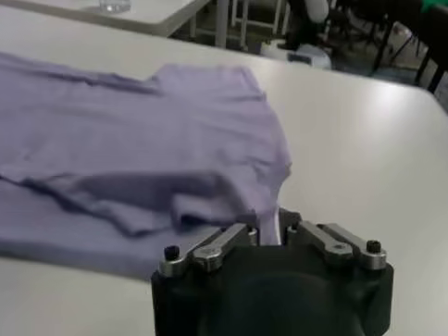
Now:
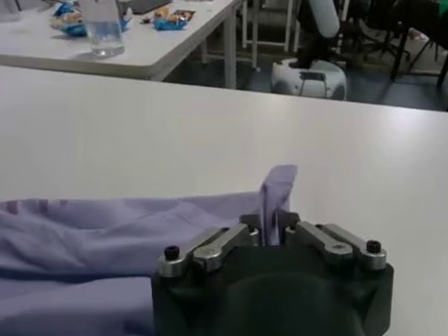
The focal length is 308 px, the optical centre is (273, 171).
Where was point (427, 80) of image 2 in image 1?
[406, 73]
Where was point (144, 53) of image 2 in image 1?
[149, 12]
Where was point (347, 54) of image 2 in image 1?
[333, 41]
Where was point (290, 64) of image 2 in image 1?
[278, 45]
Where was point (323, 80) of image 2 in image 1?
[309, 63]
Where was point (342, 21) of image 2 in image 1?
[331, 9]
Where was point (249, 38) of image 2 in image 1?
[239, 16]
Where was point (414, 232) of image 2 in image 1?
[376, 163]
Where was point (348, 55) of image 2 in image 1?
[334, 42]
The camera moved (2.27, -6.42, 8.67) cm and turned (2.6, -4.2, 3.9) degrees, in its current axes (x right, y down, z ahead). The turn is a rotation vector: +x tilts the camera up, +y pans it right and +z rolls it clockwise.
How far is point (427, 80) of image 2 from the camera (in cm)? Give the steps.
Same point in image 1: (406, 73)
Lens distortion: small
With the camera's turn undone = (406, 73) rotated by (-2.6, 4.2, -3.9) degrees = (425, 75)
Shift in y = 75 − 80 = -5 px, too small to triangulate
Depth ≈ 305.6 cm
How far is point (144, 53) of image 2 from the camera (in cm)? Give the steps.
Same point in image 1: (149, 12)
Lens distortion: small
With the camera's turn undone = (149, 12) rotated by (-2.6, 4.2, -3.9) degrees = (167, 41)
Shift in x = 167 − 144 = 23 px
Pixels from centre = 167 − 273 = -106 px
Depth = (focal length × move right − pixels from centre × move ahead) / shift = (308 × 2.27 − (-106) × 8.67) / 23 = (699.16 − (-919.02)) / 23 = 1618.18 / 23 = 70.4 cm
